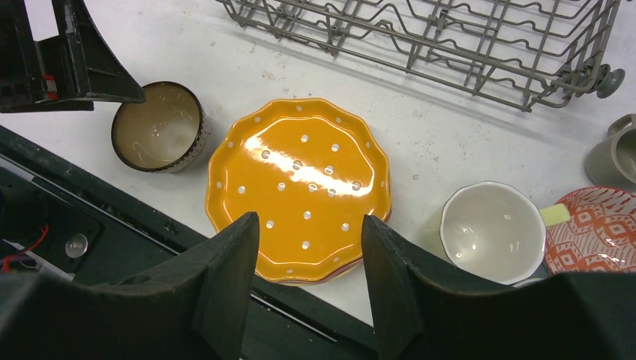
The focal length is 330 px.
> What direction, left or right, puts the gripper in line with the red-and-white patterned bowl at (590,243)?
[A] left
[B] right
B
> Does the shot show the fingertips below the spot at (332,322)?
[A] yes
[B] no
B
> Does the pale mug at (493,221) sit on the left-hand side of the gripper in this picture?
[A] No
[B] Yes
A
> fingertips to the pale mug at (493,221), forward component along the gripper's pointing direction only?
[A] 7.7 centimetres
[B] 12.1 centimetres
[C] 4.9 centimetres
A
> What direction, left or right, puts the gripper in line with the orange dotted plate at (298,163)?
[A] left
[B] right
A
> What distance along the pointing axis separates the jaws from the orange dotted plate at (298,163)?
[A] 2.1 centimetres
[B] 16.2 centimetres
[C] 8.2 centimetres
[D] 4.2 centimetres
B
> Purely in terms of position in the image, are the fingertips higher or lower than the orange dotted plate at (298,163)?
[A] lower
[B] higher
A
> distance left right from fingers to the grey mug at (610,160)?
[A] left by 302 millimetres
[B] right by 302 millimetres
B
